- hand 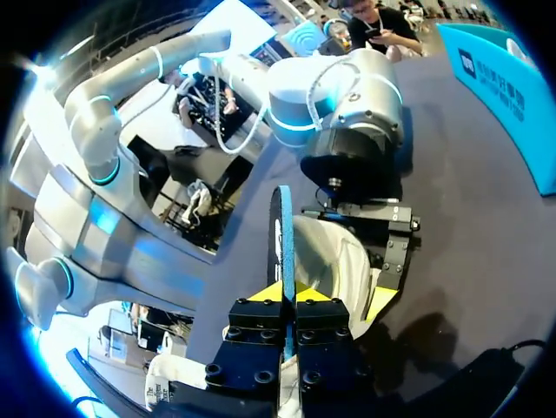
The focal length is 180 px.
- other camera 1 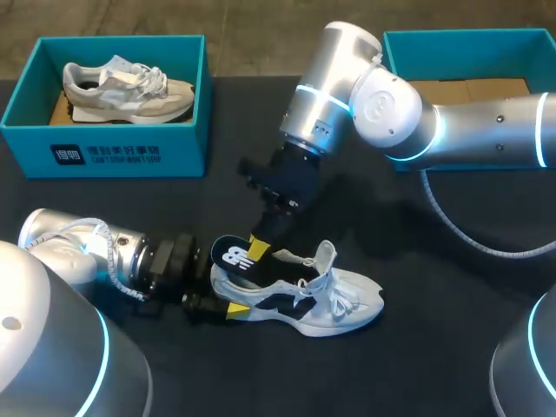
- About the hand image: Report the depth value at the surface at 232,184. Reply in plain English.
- Looks like 256 centimetres.
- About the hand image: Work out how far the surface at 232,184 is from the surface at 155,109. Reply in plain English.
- Around 196 centimetres.
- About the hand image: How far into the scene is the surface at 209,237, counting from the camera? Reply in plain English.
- Around 210 centimetres.
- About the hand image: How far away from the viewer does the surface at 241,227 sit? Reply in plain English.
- Maybe 42 centimetres.
